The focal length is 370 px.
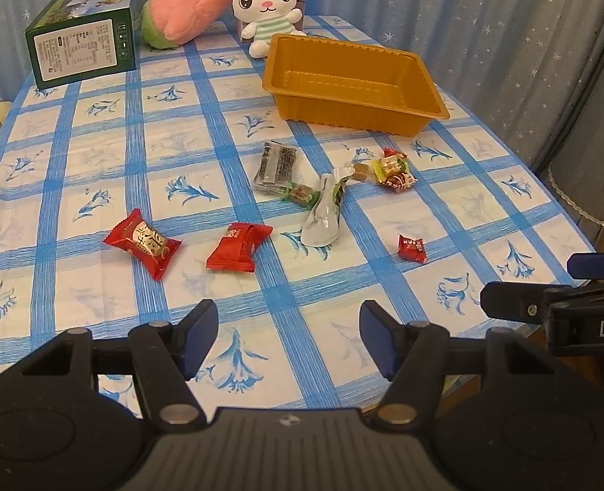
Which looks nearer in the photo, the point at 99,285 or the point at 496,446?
the point at 496,446

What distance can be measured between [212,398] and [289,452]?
0.259m

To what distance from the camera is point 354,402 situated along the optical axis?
29.7 cm

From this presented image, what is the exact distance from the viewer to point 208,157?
18.29 inches

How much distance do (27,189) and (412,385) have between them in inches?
19.88

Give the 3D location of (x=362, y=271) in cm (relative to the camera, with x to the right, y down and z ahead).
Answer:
(6.3, 2.7, 38.4)

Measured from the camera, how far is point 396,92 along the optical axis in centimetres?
62.7

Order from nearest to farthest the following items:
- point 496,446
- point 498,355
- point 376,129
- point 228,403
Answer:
point 496,446
point 498,355
point 228,403
point 376,129

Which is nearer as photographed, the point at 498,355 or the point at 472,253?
the point at 498,355

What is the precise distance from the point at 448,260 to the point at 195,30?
25.17 inches

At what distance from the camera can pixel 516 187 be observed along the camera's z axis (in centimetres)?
50.6

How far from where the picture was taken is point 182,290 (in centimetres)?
34.4

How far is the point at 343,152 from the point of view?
502mm

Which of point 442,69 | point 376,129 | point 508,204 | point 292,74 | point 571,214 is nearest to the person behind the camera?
point 508,204

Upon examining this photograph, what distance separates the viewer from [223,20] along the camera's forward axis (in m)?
0.786

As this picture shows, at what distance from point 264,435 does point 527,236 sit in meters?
0.501

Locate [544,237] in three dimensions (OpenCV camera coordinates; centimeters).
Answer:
(34.5, -0.5, 44.7)

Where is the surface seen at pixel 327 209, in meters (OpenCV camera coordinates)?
(0.027, -0.040, 0.404)

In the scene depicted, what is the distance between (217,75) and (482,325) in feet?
1.860

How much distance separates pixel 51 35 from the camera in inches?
18.18

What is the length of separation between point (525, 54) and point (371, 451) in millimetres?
1452

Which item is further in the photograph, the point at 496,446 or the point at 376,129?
the point at 376,129

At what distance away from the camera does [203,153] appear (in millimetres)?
467
